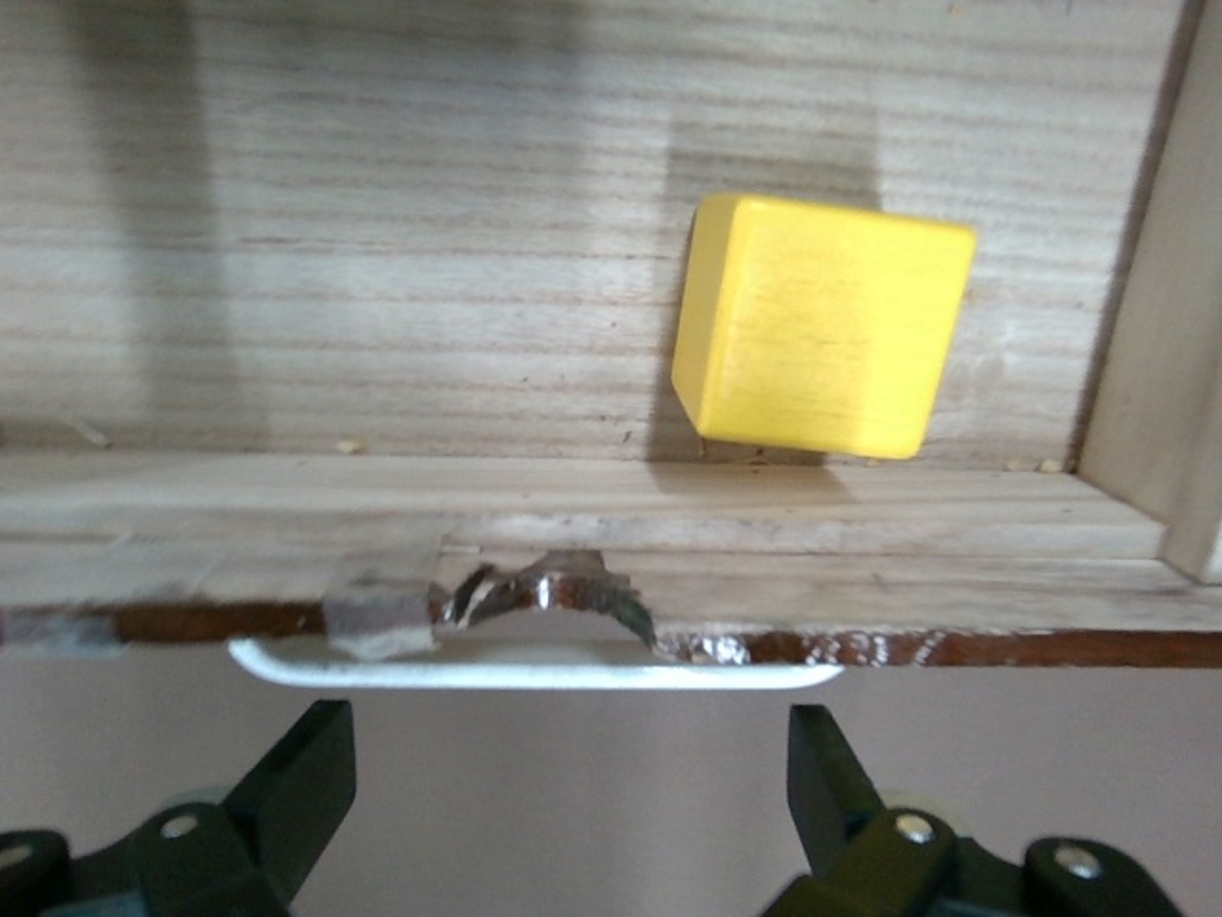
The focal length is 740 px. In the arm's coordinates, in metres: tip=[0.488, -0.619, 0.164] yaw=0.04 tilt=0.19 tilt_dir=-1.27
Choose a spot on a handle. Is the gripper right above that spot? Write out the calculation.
Handle: at (533, 663)
Spot straight below the gripper: (572, 608)
Gap right in the picture ≈ -0.014 m
Gap up in the picture ≈ -0.022 m
Picture right, in the arm's axes = (cos(yaw), sin(yaw)) = (cos(0.04), sin(0.04)) = (0.999, 0.040)
Picture up, in the arm's axes = (-sin(yaw), cos(yaw)) = (-0.040, 0.999)
Move = gap right * picture right + gap up * picture up = -0.014 * (0.999, 0.040) + (-0.022) * (-0.040, 0.999) = (-0.013, -0.023) m
Goal = tip + move = (0.488, -0.619) + (-0.013, -0.023) = (0.475, -0.642) m
Length of the move = sqrt((-0.013)^2 + (-0.023)^2) = 0.026 m
Lined up (within 0.02 m)? 0.026 >= 0.02, so no
